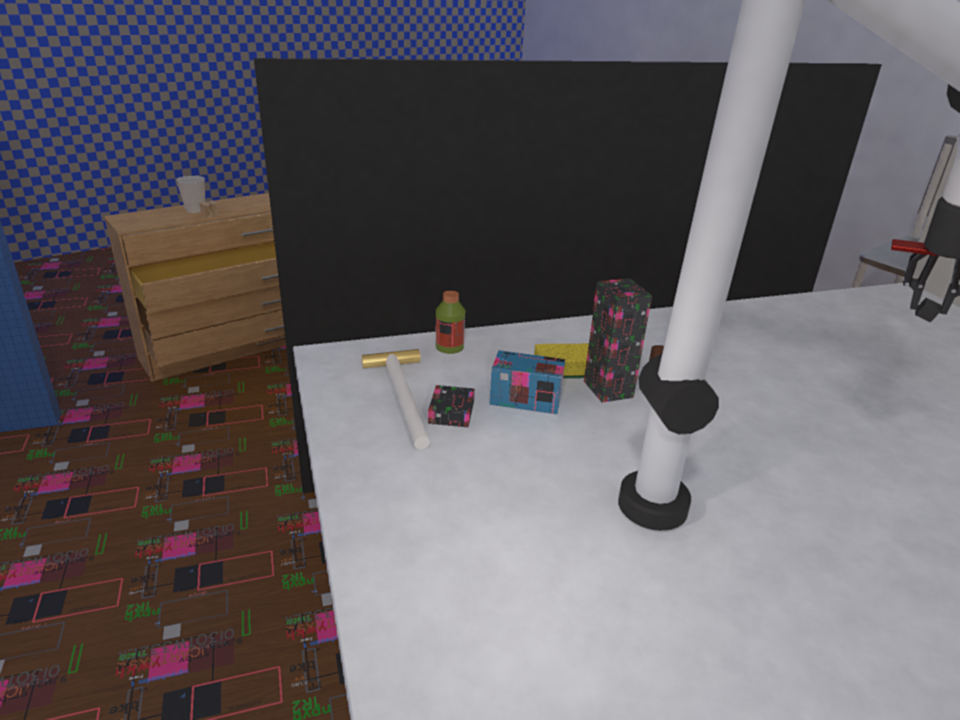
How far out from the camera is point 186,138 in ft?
11.548

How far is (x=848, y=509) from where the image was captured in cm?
101.2

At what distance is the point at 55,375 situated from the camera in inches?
95.80

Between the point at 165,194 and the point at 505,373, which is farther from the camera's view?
the point at 165,194

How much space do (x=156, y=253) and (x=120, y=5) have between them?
64.80 inches

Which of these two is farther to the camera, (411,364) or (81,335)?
(81,335)

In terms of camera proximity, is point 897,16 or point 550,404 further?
point 550,404

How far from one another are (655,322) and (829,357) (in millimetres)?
360

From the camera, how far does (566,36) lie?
13.738 ft

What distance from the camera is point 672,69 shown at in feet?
5.450

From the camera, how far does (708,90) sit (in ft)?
5.631

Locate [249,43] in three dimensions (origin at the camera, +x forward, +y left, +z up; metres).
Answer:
(3.510, 1.180, 1.620)

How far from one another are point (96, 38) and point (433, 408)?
3.005 meters

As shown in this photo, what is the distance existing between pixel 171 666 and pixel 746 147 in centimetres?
147.7

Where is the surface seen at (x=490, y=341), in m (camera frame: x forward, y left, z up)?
(1.425, -0.022, 0.038)

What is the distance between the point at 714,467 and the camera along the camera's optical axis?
1087 mm

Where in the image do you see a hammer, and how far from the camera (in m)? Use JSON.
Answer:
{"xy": [401, 388], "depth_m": 1.206}

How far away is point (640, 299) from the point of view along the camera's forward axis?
1150mm
